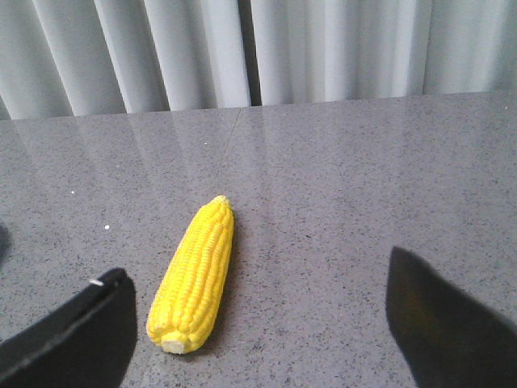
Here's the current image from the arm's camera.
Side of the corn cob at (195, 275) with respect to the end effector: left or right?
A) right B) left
B
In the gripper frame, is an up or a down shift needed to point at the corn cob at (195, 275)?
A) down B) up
A
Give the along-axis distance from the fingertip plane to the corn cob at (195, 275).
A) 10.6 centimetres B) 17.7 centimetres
B
